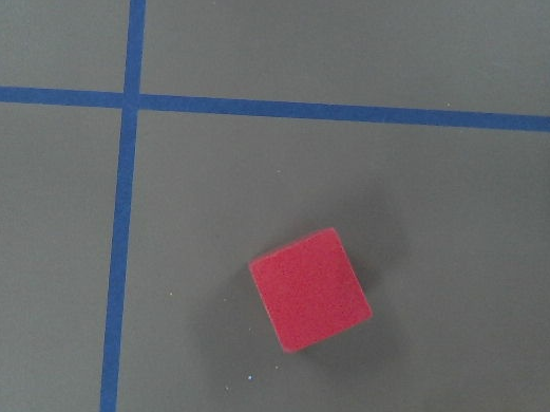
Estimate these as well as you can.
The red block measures 49 mm across.
